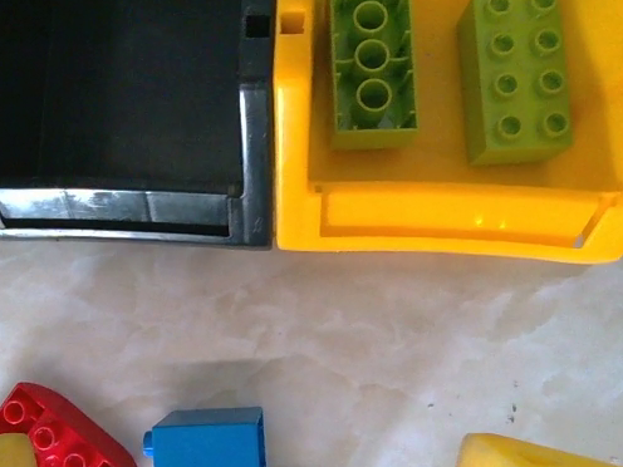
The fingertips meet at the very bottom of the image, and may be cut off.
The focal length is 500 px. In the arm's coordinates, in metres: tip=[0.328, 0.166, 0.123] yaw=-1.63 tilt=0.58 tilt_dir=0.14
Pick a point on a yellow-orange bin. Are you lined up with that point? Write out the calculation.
Yellow-orange bin: at (446, 212)
Where the gripper would land: (281, 388)
Gap right in the picture ~ 0.058 m
Gap up in the picture ~ 0.063 m
Picture right, in the arm's axes = (cos(yaw), sin(yaw)) = (cos(-1.63), sin(-1.63)) = (-0.059, -0.998)
Picture up, in the arm's axes = (-sin(yaw), cos(yaw)) = (0.998, -0.059)
Move = gap right * picture right + gap up * picture up = 0.058 * (-0.059, -0.998) + 0.063 * (0.998, -0.059) = (0.059, -0.062) m
Target = tip + move = (0.328, 0.166) + (0.059, -0.062) = (0.387, 0.104) m
Distance to move = sqrt(0.059**2 + (-0.062)**2) = 0.086 m
Lined up (within 0.02 m)? 0.086 >= 0.02, so no
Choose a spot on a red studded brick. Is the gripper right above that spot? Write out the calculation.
Red studded brick: at (75, 462)
Where the gripper would land: (281, 388)
Gap right in the picture ~ -0.080 m
Gap up in the picture ~ -0.027 m
Picture right, in the arm's axes = (cos(yaw), sin(yaw)) = (cos(-1.63), sin(-1.63)) = (-0.059, -0.998)
Picture up, in the arm's axes = (-sin(yaw), cos(yaw)) = (0.998, -0.059)
Move = gap right * picture right + gap up * picture up = -0.080 * (-0.059, -0.998) + (-0.027) * (0.998, -0.059) = (-0.022, 0.081) m
Target = tip + move = (0.328, 0.166) + (-0.022, 0.081) = (0.306, 0.247) m
Distance to move = sqrt((-0.022)**2 + 0.081**2) = 0.084 m
Lined up (within 0.02 m)? 0.084 >= 0.02, so no
